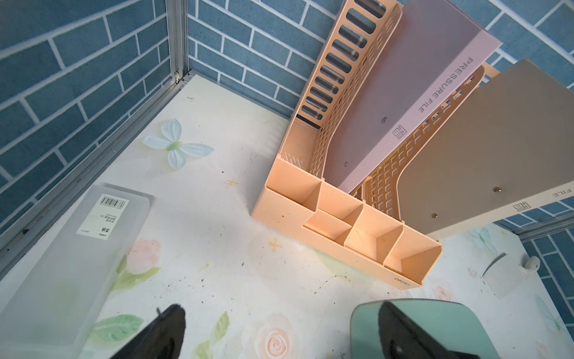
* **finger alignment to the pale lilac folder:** Right by 169 millimeters, then up by 122 millimeters
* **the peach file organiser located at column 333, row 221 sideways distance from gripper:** Right by 90 millimeters
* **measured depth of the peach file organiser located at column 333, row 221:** 340 millimeters
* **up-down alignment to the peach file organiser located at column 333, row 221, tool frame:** Down by 107 millimeters
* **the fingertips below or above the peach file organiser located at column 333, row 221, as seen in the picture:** Below
